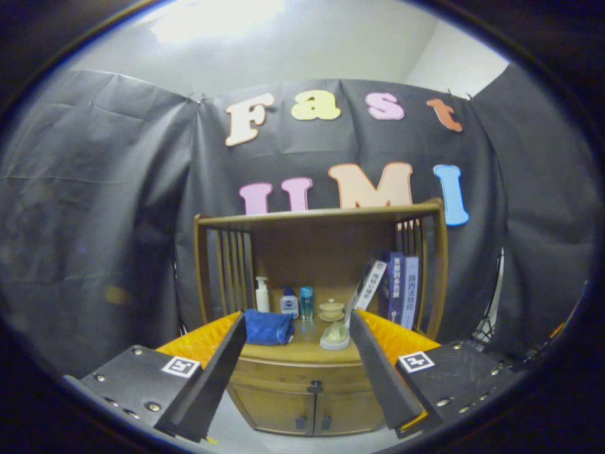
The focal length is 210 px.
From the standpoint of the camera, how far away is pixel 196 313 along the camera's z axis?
72.1 centimetres

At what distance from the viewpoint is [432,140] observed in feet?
2.48

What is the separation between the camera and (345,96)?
2.766 ft

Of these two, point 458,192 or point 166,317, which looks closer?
point 166,317

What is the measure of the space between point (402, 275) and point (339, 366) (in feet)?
0.99

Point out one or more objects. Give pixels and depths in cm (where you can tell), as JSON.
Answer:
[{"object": "small blue-capped bottle", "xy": [289, 302], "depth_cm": 65.3}, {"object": "wooden cabinet", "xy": [300, 403]}, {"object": "small dark knob", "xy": [316, 384]}, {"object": "lidded cup", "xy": [331, 309], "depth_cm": 59.1}, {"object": "countertop", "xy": [306, 350], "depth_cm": 42.9}, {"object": "folded blue cloth", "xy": [268, 328], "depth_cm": 46.5}]

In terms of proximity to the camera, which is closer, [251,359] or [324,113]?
[251,359]

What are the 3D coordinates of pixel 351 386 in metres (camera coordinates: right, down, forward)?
(0.123, 0.439, 0.341)

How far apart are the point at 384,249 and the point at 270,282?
443mm

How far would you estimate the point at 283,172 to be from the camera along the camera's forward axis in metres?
0.82

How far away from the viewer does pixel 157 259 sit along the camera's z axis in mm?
664

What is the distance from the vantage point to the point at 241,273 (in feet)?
2.15

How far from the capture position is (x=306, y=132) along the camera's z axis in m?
0.84

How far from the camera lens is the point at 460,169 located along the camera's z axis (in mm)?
725

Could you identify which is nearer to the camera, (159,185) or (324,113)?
(159,185)

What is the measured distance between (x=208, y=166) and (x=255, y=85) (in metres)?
0.71

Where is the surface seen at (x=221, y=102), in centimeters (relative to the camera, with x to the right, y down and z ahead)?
(-47.6, -86.6, 95.1)

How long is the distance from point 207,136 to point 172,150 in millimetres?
213
